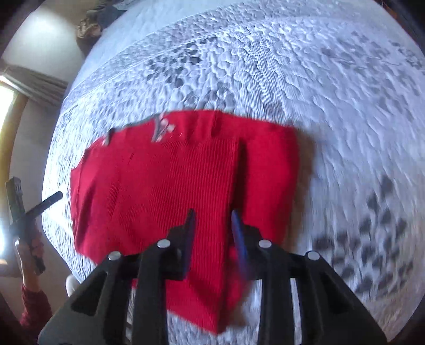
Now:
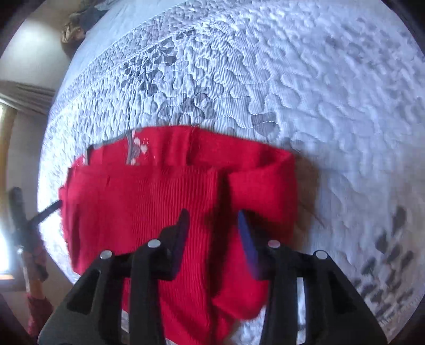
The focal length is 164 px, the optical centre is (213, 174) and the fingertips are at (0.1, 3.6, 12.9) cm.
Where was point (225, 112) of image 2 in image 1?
[242, 102]
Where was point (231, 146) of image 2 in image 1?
[248, 124]
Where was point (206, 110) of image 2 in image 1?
[227, 99]
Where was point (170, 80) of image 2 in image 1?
[195, 76]
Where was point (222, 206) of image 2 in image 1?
[240, 168]
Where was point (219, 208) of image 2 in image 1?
[237, 170]
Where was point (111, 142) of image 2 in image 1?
[136, 124]
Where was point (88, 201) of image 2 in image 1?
[106, 176]
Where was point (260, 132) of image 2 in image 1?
[270, 115]
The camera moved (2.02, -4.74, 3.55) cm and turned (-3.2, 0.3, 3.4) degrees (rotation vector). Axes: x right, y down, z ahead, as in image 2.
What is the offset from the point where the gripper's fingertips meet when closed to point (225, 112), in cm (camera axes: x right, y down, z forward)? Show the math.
Same point in image 1: (242, 102)
Lens distortion: too large to triangulate
Depth ≈ 16.1 cm
Right of the camera ≈ 1.2 cm
Down from the camera ≈ -6.4 cm
Offset = (right, down, depth) - fingertips = (1.2, -6.4, 16.1) - (0.1, 3.6, 12.9) = (1.1, -10.0, 3.2) cm
Would closing now pinch that exact spot? no
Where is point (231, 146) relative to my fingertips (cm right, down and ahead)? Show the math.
Same point in image 1: (248, 124)
Lens distortion: too large to triangulate
Depth ≈ 15.2 cm
Right of the camera = (x - centre x) * depth / focal length = (231 - 213) * 15.2 / 164 = 1.7 cm
Down from the camera = (y - centre y) * depth / focal length = (146 - 174) * 15.2 / 164 = -2.6 cm
Offset = (right, down, depth) - fingertips = (1.7, -2.6, 15.2) - (0.1, 3.6, 12.9) = (1.6, -6.2, 2.3) cm
Would closing now pinch that exact spot? no
